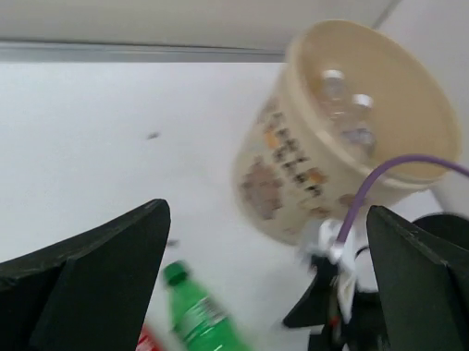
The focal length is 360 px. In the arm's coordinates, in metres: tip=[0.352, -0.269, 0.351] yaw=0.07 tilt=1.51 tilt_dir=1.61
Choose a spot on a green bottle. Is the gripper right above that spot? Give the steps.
Green bottle: at (203, 327)
Going straight down, the gripper lands at: (139, 344)
Error right in the image ≈ 0.054 m
Error up in the image ≈ 0.013 m
Image right, in the arm's axes = (cos(yaw), sin(yaw)) = (cos(0.07), sin(0.07)) = (0.998, 0.070)
Image up, in the arm's axes = (-sin(yaw), cos(yaw)) = (-0.070, 0.998)
Move = error right × image right + error up × image up = 0.054 × (0.998, 0.070) + 0.013 × (-0.070, 0.998) = (0.053, 0.017) m
Target = tip + move = (0.352, -0.269) + (0.053, 0.017) = (0.405, -0.252) m
Length of the move = √(0.053² + 0.017²) = 0.056 m
Lined up (within 0.02 m)? 0.056 ≥ 0.02, so no
